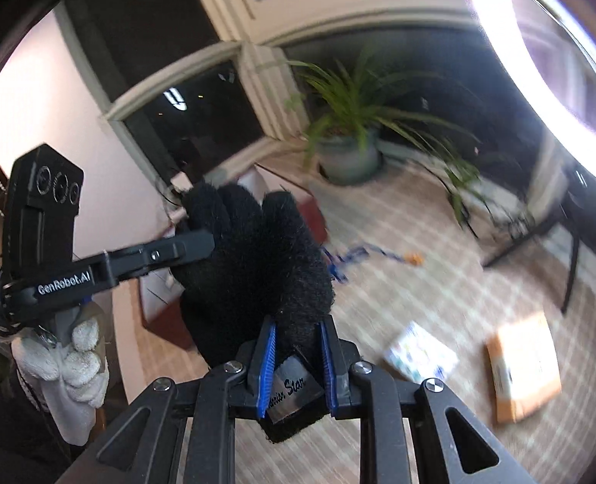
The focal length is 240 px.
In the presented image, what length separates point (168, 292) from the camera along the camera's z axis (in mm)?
422

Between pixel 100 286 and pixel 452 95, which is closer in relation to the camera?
pixel 100 286

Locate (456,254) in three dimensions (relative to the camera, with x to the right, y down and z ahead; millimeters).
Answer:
(239, 15, 299)

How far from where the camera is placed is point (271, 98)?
24.38 inches

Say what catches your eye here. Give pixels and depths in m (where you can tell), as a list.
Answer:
- orange tissue pack (522, 367)
- small patterned pack (419, 355): 0.209 m
- black knit glove (254, 263): 0.132 m

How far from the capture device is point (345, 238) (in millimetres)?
386

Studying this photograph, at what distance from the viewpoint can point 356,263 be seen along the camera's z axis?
1.141ft

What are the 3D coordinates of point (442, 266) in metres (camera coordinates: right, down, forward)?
(0.210, 0.032, 0.296)

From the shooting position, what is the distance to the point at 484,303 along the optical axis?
23.7 centimetres

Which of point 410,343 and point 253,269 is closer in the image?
point 253,269

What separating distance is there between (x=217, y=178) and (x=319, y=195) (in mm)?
352

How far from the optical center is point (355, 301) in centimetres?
30.8

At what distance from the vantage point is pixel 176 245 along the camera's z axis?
126mm

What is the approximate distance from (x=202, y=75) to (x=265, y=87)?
0.629ft

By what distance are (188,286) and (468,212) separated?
16.40 inches

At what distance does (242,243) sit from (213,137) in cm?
63.9

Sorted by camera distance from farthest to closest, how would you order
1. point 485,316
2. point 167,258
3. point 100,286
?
point 485,316 > point 167,258 > point 100,286

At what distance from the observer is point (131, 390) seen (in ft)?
0.988
